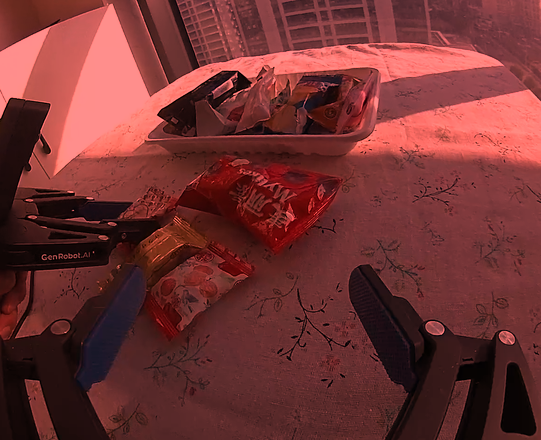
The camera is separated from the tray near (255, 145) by 27.8 cm.
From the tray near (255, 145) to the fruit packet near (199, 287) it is 16.2 cm.
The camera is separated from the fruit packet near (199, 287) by 16.6 cm.
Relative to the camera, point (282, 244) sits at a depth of 17.2 cm.
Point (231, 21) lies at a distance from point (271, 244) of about 73.8 cm.
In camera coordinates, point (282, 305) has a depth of 16.5 cm.
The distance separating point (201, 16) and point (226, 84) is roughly 53.1 cm.
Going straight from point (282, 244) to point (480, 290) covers 12.8 cm.
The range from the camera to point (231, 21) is 64.8 cm.
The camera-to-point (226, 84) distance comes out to 34.1 cm.
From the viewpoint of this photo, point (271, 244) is 17.2 cm away.
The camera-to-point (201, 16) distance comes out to 65.5 cm.
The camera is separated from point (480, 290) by 13.4 cm.
